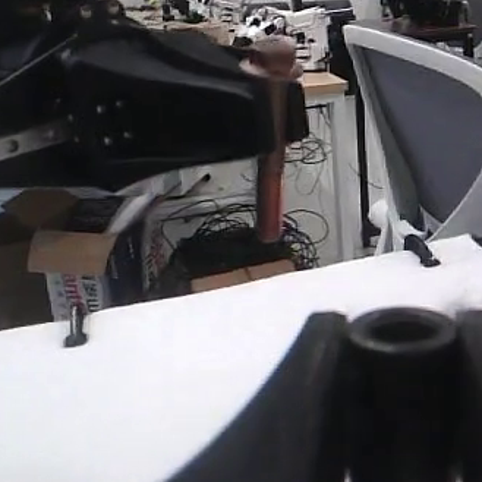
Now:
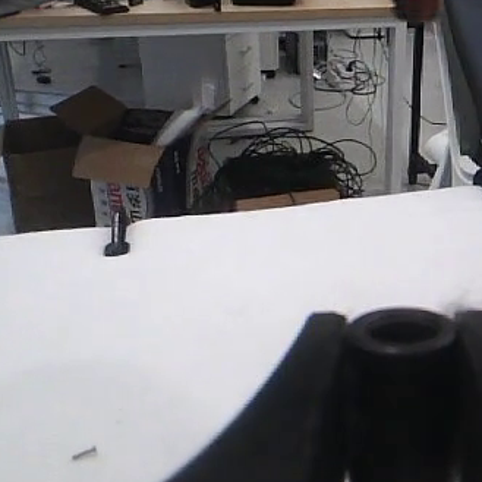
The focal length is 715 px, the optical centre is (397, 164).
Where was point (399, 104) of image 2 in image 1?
[346, 172]
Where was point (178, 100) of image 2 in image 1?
[128, 186]
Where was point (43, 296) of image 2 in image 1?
[10, 391]
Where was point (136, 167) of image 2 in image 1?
[91, 256]
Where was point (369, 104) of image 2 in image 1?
[318, 173]
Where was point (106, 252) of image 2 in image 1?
[65, 344]
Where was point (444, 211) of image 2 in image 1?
[380, 276]
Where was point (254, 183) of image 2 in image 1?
[208, 262]
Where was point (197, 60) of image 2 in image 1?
hidden
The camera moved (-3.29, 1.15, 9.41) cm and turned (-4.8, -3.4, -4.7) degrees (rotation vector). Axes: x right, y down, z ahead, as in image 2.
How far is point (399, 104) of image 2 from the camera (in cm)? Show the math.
Same point in image 1: (346, 172)
Lens distortion: small
Corrected for the turn = (346, 172) rotated by (4.8, 3.4, 4.7) degrees = (390, 110)
Parallax in x = 390 - 399 = -9 px, too small to triangulate
Depth ≈ 219.8 cm
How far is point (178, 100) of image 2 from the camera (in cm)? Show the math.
Same point in image 1: (128, 186)
Lens distortion: small
Corrected for the turn = (128, 186) rotated by (4.8, 3.4, 4.7) degrees = (176, 106)
Parallax in y = 106 - 100 = 6 px, too small to triangulate
Depth ≈ 326.0 cm
